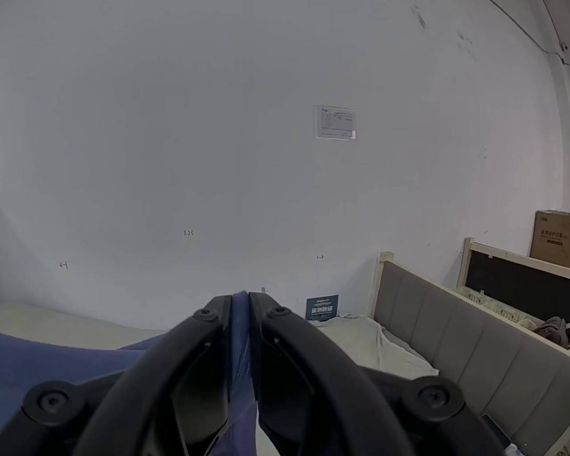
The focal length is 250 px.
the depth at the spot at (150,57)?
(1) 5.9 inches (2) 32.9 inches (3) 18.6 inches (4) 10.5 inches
2
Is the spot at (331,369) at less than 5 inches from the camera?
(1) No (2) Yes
2
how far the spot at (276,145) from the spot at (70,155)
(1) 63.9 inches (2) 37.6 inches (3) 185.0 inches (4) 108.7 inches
2
